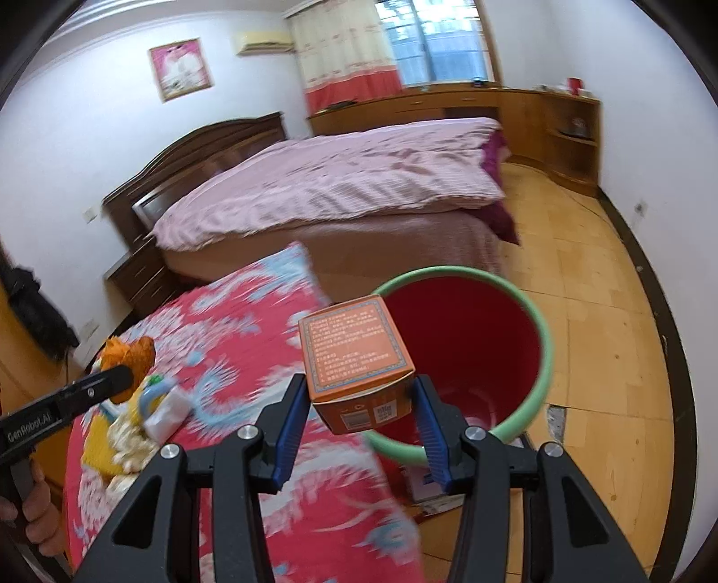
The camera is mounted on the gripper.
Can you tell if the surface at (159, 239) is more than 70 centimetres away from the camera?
yes
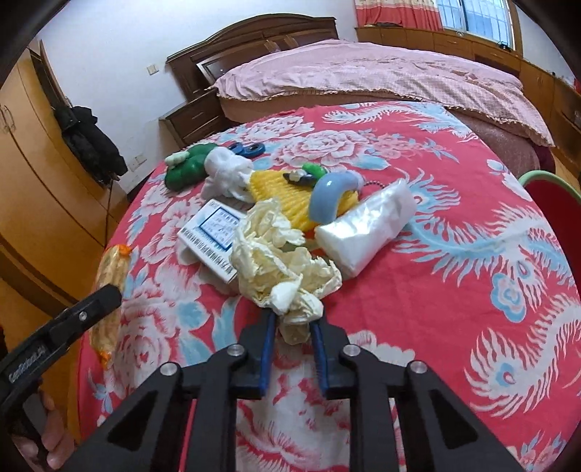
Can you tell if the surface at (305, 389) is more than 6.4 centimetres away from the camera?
yes
